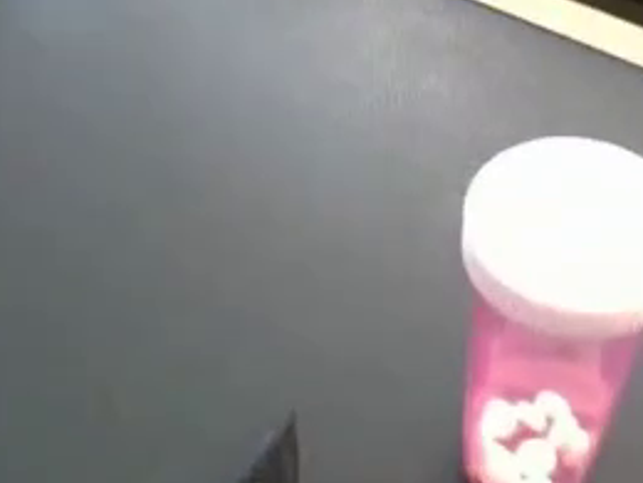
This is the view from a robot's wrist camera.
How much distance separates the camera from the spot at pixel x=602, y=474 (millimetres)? about 138 millimetres
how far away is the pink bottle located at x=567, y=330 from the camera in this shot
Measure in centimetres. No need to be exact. about 9 centimetres
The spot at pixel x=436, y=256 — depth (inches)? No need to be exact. about 7 inches
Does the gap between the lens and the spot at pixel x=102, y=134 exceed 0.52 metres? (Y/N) N
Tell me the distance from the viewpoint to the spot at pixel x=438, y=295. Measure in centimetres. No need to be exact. about 17 centimetres
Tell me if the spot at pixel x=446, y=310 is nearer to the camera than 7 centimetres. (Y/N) N
